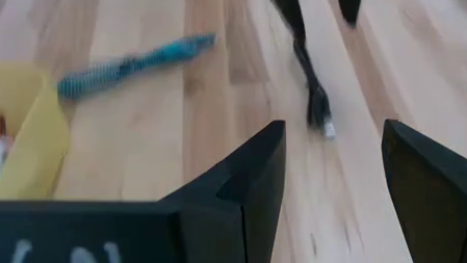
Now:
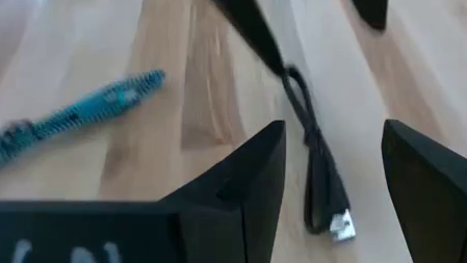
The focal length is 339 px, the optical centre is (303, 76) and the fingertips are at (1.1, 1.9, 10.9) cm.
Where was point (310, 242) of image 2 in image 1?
[311, 136]
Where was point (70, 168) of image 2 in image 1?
[162, 89]
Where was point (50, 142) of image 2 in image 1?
[145, 72]
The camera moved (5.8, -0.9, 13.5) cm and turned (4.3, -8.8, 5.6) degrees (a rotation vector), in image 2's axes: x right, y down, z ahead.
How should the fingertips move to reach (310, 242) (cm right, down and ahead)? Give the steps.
Match in image 1: (311, 136)
Lens distortion: small
With the camera's turn undone = (311, 136) rotated by (-4.3, 8.8, -5.6) degrees = (372, 160)
Parallax in y = 160 - 242 = -82 px
Pixels from centre = 160 - 76 = 84 px
Depth = (focal length * move down - pixels from centre * move ahead) / parallax = (339 * (-0.9) - 84 * 13.5) / (-82) = (-305.1 - 1134) / (-82) = -1439.1 / (-82) = 17.5 cm
Right of the camera = (x - centre x) * depth / focal length = (310 - 303) * 17.5 / 339 = 0.4 cm
Down from the camera = (y - centre y) * depth / focal length = (242 - 76) * 17.5 / 339 = 8.6 cm
Offset = (right, down, depth) - fingertips = (0.4, 8.6, 17.5) - (1.1, 1.9, 10.9) = (-0.7, 6.7, 6.6) cm
Would the fingertips close on that exact spot? no
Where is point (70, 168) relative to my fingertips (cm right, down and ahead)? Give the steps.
Match in image 1: (162, 89)
Lens distortion: small
With the camera's turn undone = (162, 89) rotated by (-4.3, 8.8, -5.6) degrees = (222, 124)
Parallax in x = 222 - 70 = 152 px
Pixels from centre = 222 - 303 = -81 px
Depth = (focal length * move right - pixels from centre * move ahead) / parallax = (339 * 5.8 - (-81) * 13.5) / 152 = (1966.2 - (-1093.5)) / 152 = 3059.7 / 152 = 20.1 cm
Right of the camera ~ -14.0 cm
Down from the camera ~ 5.6 cm
Offset = (right, down, depth) - fingertips = (-14.0, 5.6, 20.1) - (1.1, 1.9, 10.9) = (-15.1, 3.7, 9.2) cm
Would the fingertips close on that exact spot? no
